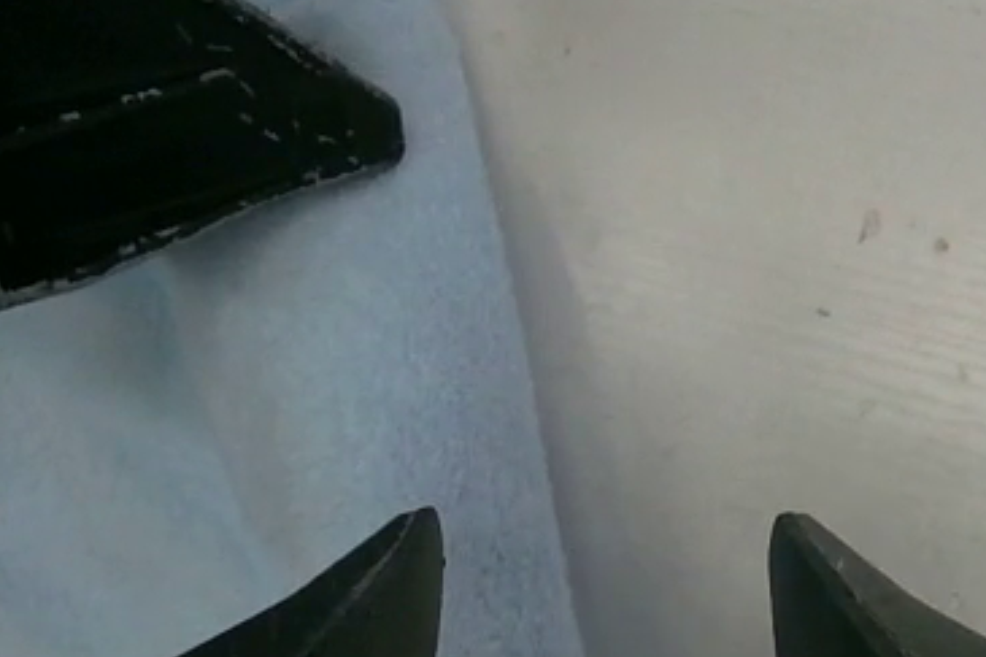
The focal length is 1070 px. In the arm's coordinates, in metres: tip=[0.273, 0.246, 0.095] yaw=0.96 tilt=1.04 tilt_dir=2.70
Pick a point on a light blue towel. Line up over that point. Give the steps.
Light blue towel: pixel (79, 482)
Where the gripper would land: (709, 547)
Offset right in the picture: about -0.154 m
Offset up in the picture: about 0.016 m
Picture right, in the arm's axes = (cos(yaw), sin(yaw)) = (cos(0.96), sin(0.96)) = (0.574, 0.819)
Picture up, in the arm's axes = (-sin(yaw), cos(yaw)) = (-0.819, 0.574)
Move = offset right * picture right + offset up * picture up = -0.154 * (0.574, 0.819) + 0.016 * (-0.819, 0.574) = (-0.101, -0.117) m
Target = tip + move = (0.273, 0.246) + (-0.101, -0.117) = (0.172, 0.129) m
Distance to move = sqrt((-0.101)^2 + (-0.117)^2) = 0.155 m
Lined up already (within 0.02 m)? 0.155 >= 0.02, so no
